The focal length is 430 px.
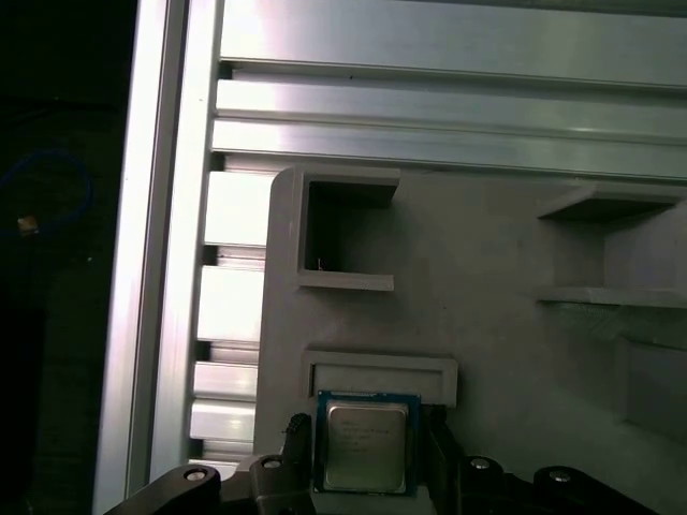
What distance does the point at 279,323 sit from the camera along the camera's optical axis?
17.3 centimetres

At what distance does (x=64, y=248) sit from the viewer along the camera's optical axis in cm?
105.6

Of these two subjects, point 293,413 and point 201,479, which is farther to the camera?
point 293,413

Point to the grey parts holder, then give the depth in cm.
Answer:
[483,323], 17.1 cm

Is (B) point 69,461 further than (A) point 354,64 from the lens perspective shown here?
Yes

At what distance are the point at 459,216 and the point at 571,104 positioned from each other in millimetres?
72

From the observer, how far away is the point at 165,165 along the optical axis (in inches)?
7.26

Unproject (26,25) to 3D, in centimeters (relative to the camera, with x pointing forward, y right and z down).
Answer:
(109.3, -81.9, -61.9)

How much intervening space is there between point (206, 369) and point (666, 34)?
24.6 cm

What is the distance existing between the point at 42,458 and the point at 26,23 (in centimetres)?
110.7

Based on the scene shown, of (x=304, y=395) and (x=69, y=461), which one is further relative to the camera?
(x=69, y=461)

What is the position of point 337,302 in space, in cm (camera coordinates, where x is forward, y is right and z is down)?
(17.3, -0.2, 1.6)

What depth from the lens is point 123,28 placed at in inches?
42.67

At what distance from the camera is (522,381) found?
170mm

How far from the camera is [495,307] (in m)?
0.172

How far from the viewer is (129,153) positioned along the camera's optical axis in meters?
0.183

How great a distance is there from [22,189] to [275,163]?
47.01 inches

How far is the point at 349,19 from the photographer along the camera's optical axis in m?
0.186
